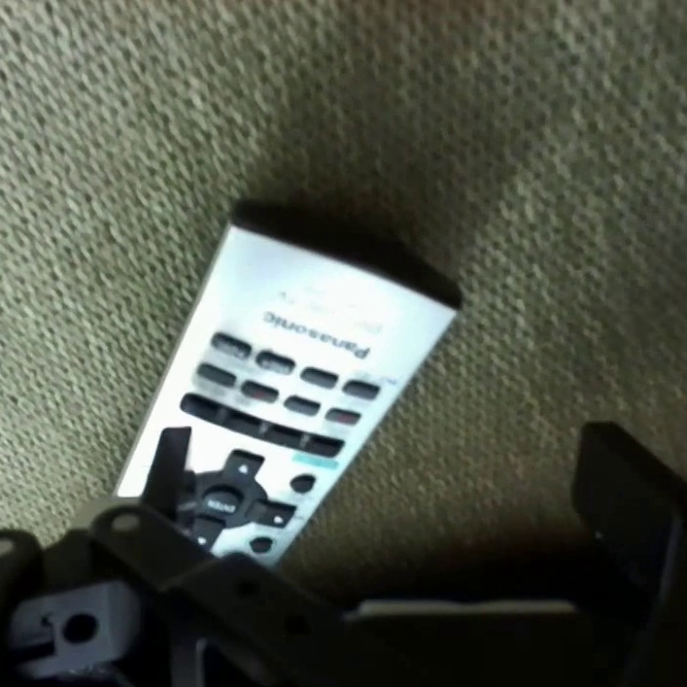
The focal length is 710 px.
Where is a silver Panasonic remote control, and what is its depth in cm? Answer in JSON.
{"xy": [322, 314], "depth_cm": 15.2}
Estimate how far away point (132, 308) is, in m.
0.174
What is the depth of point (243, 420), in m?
0.171
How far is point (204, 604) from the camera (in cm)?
8.9
